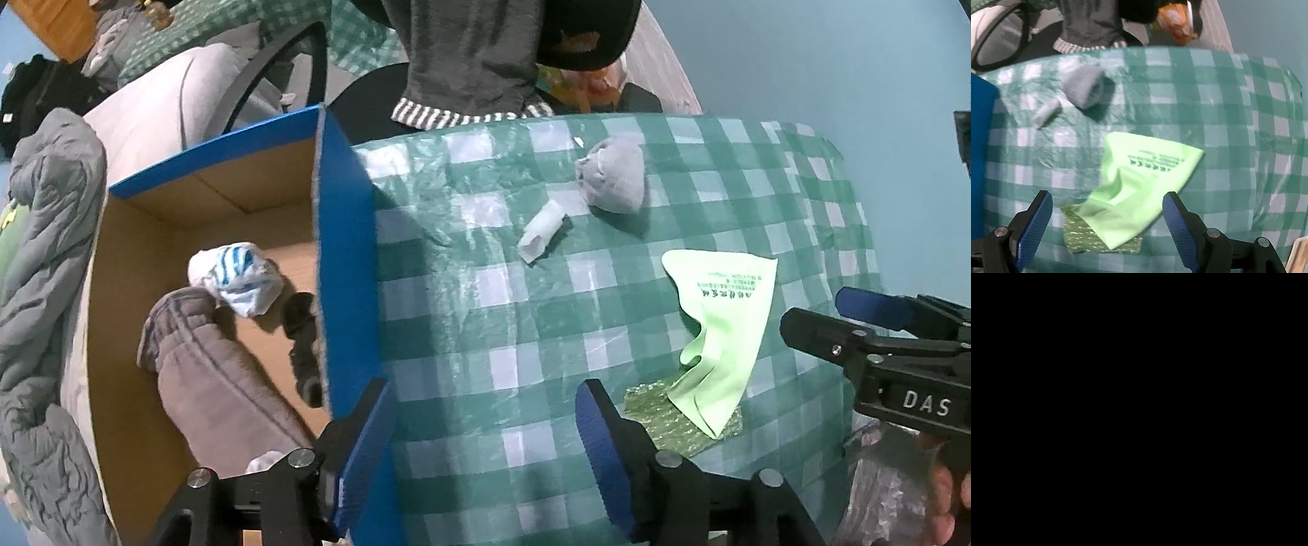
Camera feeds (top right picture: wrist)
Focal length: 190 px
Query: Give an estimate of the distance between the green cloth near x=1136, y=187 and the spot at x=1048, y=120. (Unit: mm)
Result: 160 mm
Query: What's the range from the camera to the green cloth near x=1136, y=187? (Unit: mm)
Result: 230 mm
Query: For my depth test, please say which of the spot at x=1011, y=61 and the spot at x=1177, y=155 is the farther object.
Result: the spot at x=1011, y=61
